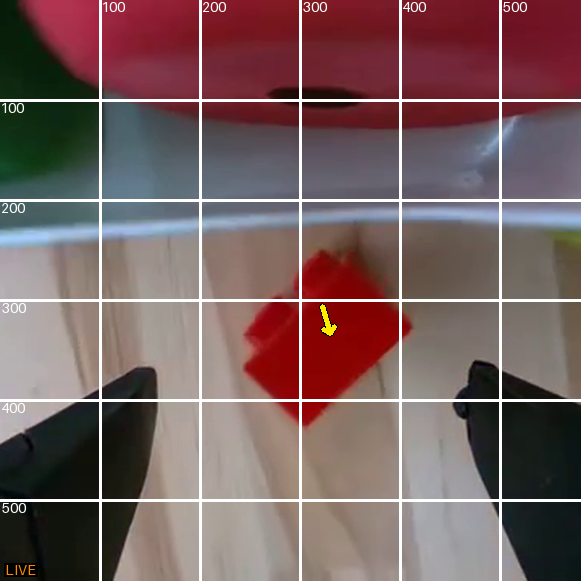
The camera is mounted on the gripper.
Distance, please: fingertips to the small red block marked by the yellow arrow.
Approx. 0.5 inches
